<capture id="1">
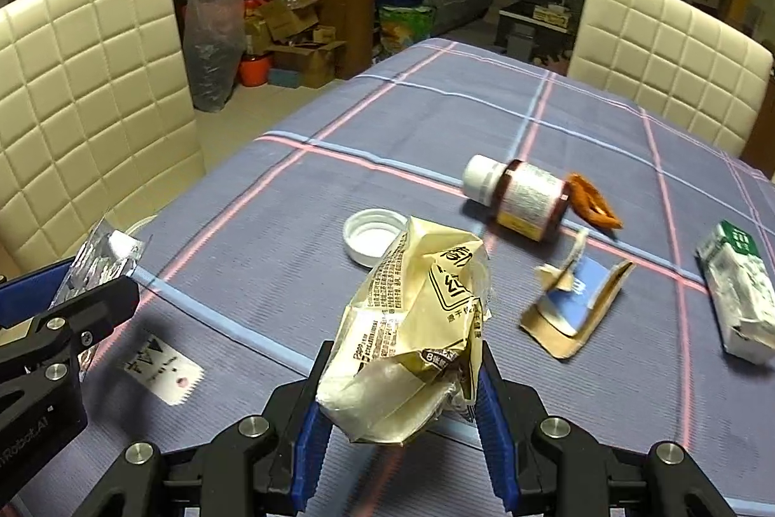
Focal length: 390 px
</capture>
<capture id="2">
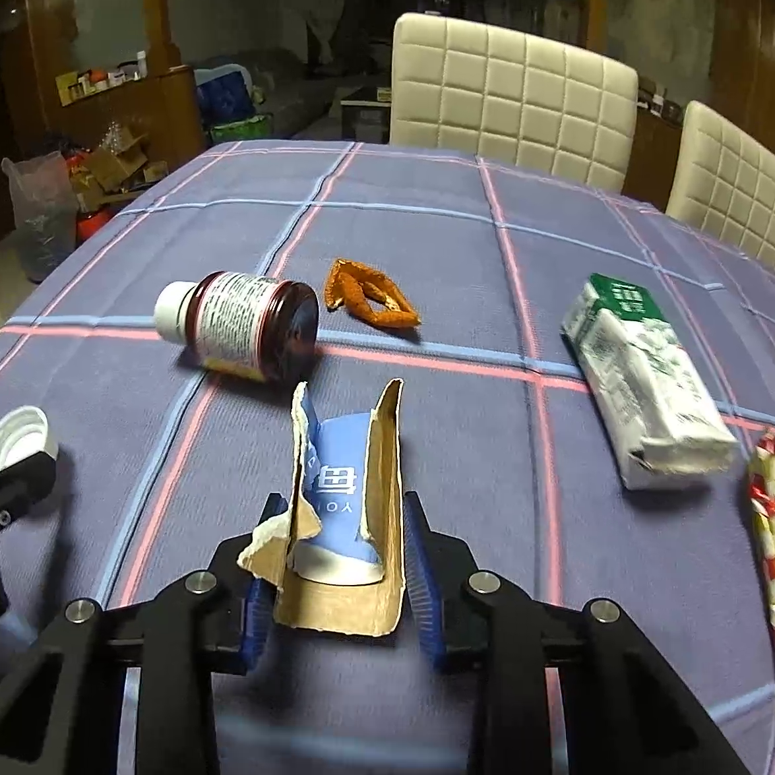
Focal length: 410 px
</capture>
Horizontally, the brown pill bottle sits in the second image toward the left.
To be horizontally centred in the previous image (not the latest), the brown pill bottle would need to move left.
